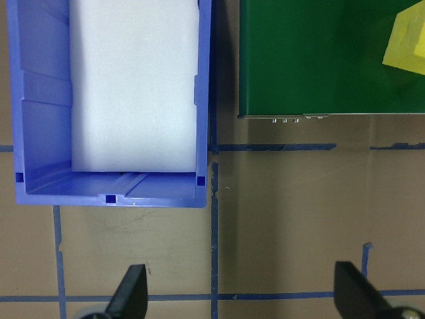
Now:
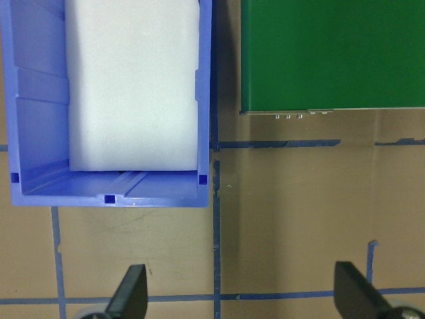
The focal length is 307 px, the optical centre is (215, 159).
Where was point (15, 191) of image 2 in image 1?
[19, 190]
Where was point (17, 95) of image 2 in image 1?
[23, 98]
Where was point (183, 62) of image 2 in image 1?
[183, 67]
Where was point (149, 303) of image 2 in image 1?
[149, 302]
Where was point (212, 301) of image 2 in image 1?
[209, 300]
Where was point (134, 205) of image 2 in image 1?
[134, 204]
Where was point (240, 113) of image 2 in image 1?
[238, 117]
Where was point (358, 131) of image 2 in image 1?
[354, 135]
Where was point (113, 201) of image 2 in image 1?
[113, 201]
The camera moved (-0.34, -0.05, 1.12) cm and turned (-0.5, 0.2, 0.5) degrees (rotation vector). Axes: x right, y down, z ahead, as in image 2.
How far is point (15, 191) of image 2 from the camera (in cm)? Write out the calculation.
In image 1: (19, 190)
Lens distortion: small
With the camera's turn undone = (19, 190) rotated by (0.5, -0.2, -0.5) degrees = (18, 189)
Parallax in x = 18 - 15 = 3 px, too small to triangulate
Depth by eye: about 31.7 cm
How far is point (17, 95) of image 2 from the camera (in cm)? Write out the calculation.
In image 1: (23, 98)
Lens distortion: small
With the camera's turn undone = (23, 98) rotated by (0.5, -0.2, -0.5) degrees = (21, 97)
Parallax in x = 21 - 17 = 4 px, too small to triangulate
Depth by eye: about 30.6 cm
